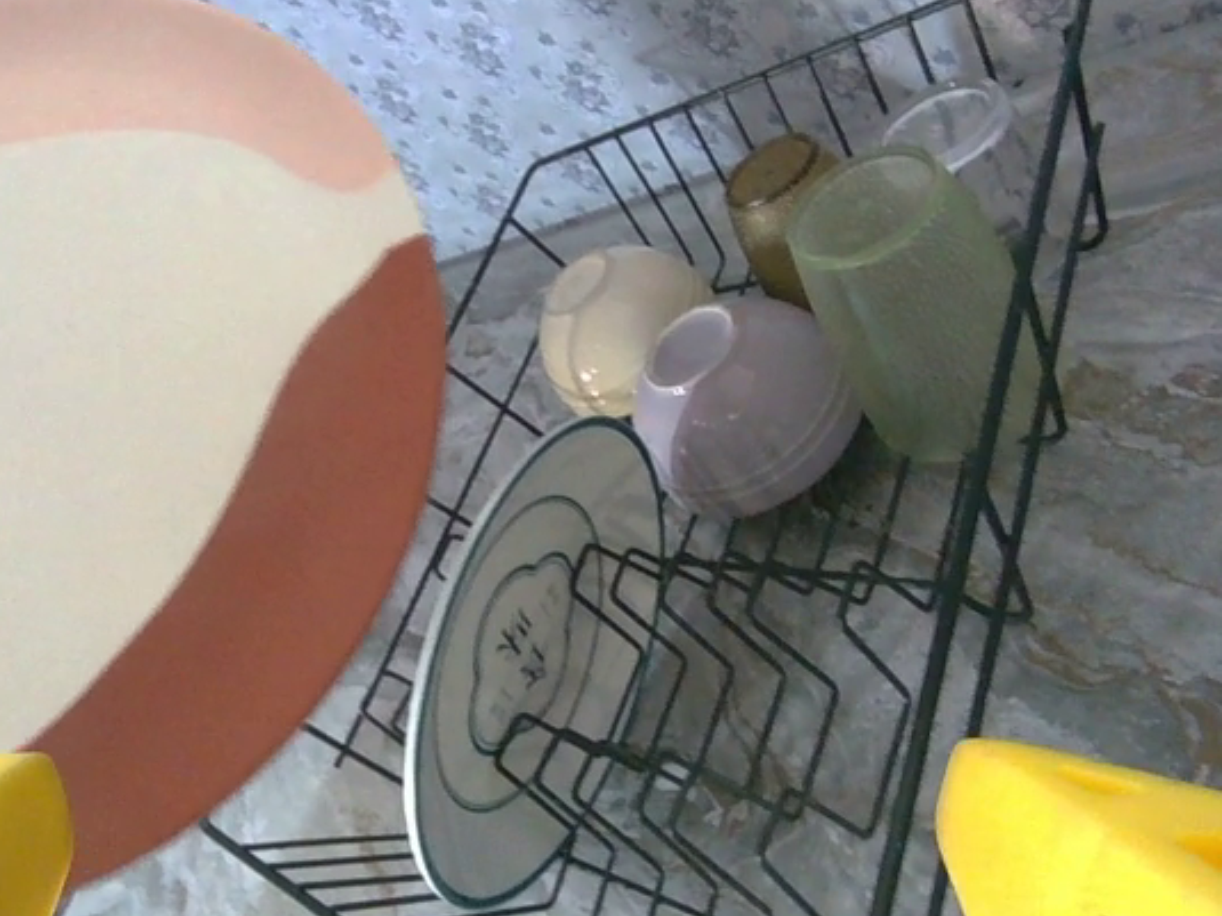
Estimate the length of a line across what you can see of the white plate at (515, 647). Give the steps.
Real size: about 19.0 cm
Edges: (458, 904), (604, 418)
Size in pixels = sqrt((604 - 458)^2 + (904 - 418)^2) = 507 px
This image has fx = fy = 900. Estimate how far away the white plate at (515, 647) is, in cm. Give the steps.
Distance = focal length * real size / size in pixels = 900 * 19.0 / 507 = 33.7 cm
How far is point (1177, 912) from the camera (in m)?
0.063
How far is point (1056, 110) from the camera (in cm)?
31.5
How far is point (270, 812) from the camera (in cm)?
60.1
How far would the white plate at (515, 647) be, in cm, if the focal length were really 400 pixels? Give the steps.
Distance = focal length * real size / size in pixels = 400 * 19.0 / 507 = 15.0 cm
